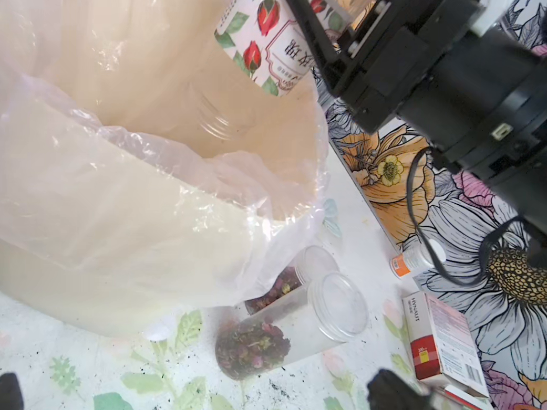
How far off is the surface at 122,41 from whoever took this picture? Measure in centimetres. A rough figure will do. 29 cm
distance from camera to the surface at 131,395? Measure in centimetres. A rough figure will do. 33 cm
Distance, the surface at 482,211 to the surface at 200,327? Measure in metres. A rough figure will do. 0.60 m
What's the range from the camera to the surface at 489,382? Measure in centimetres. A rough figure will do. 79 cm
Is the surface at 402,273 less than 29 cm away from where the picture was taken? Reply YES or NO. NO
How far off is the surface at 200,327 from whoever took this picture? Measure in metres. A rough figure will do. 0.42 m
